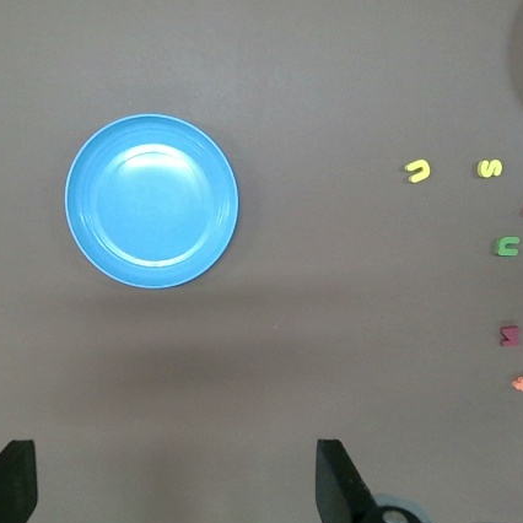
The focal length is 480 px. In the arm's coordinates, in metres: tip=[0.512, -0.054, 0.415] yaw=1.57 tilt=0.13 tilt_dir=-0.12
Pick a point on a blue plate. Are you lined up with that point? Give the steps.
Blue plate: at (154, 201)
Going straight down, the gripper lands at: (204, 247)
Error right in the picture ≈ -0.059 m
Error up in the picture ≈ 0.054 m
Picture right, in the arm's axes = (cos(yaw), sin(yaw)) = (cos(1.57), sin(1.57)) = (0.001, 1.000)
Picture up, in the arm's axes = (-sin(yaw), cos(yaw)) = (-1.000, 0.001)
Move = error right × picture right + error up × picture up = -0.059 × (0.001, 1.000) + 0.054 × (-1.000, 0.001) = (-0.054, -0.059) m
New position = tip + move = (0.512, -0.054) + (-0.054, -0.059) = (0.458, -0.113) m
Distance to move = √((-0.054)² + (-0.059)²) = 0.080 m
Lined up (within 0.02 m)? 0.080 ≥ 0.02, so no
